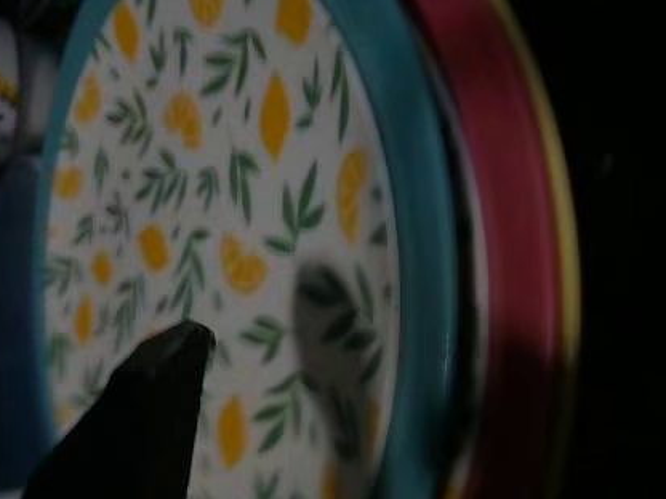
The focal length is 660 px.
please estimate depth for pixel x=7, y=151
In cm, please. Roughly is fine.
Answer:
About 34 cm
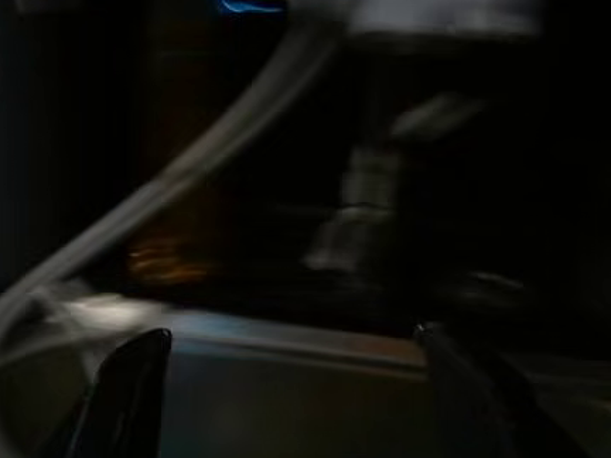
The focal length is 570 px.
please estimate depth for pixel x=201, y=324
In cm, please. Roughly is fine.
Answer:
About 43 cm
